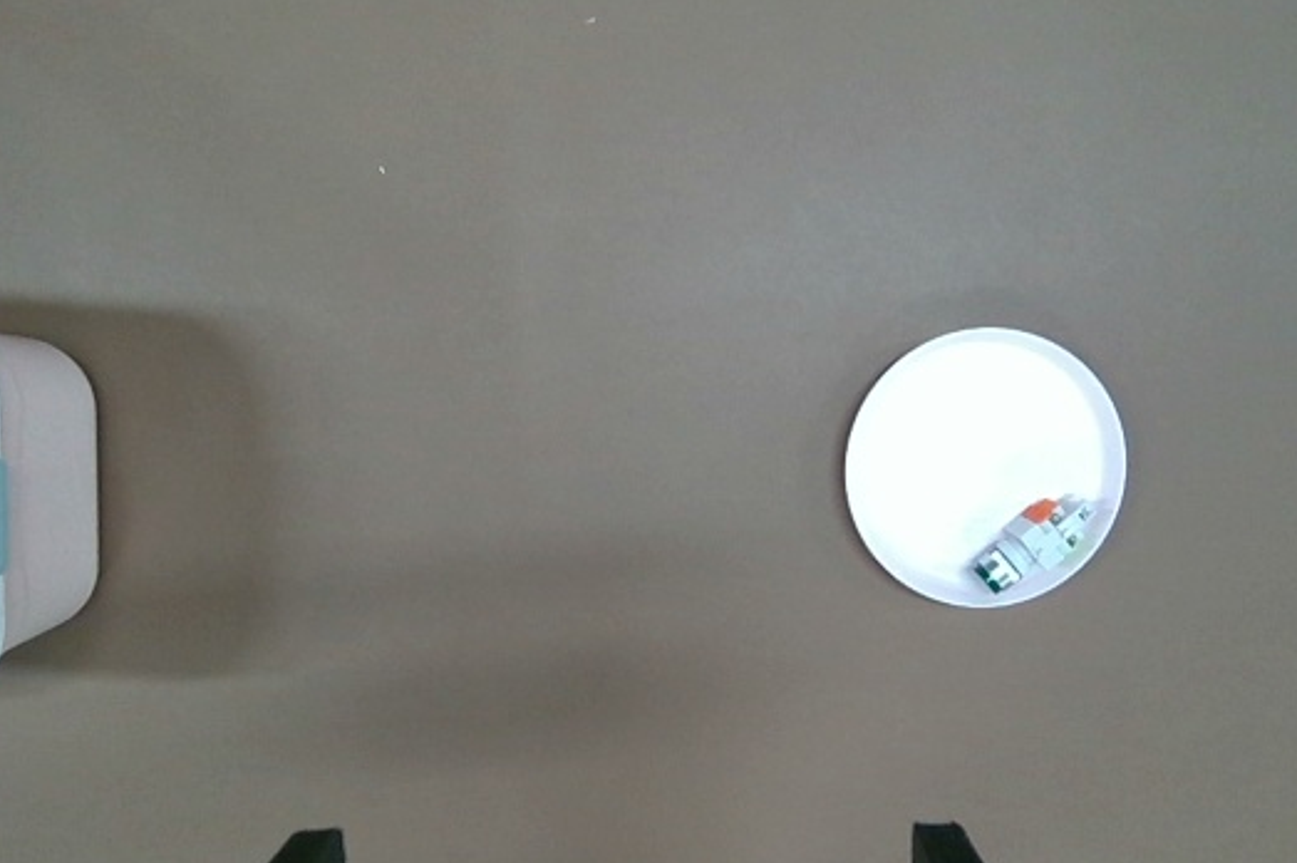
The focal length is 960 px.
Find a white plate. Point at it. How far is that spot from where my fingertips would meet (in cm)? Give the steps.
Where the fingertips would meet: pixel (629, 844), depth ≈ 16.4 cm
White plate: pixel (946, 442), depth ≈ 64.2 cm
Forward = object depth − fingertip depth = 64.2 − 16.4 = 47.8 cm
Right of the fingertips ≈ 18.0 cm
Down from the fingertips ≈ -9.5 cm
Total distance = √(forward² + right² + down²) = √(47.8² + 18.0² + (-9.5)²) = 52.0 cm
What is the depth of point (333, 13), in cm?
62.0
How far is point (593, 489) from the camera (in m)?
0.655
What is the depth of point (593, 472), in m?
0.653
